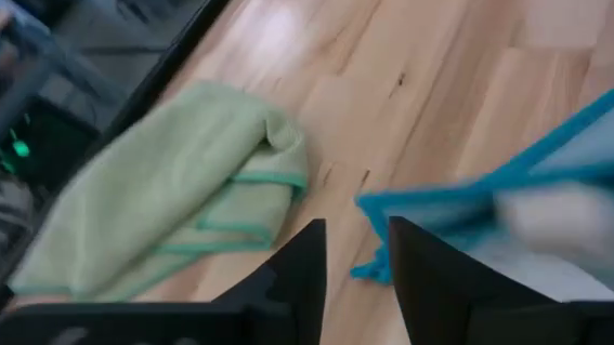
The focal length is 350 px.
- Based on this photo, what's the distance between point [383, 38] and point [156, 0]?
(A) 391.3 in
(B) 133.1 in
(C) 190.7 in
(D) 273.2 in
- B
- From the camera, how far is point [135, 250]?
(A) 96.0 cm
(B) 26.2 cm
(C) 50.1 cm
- B
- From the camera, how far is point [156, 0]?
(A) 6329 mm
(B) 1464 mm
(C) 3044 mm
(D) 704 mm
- C
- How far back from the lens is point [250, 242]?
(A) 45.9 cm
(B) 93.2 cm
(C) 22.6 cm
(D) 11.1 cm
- C
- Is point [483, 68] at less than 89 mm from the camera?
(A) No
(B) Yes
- A
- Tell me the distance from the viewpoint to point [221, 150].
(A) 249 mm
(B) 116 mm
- A
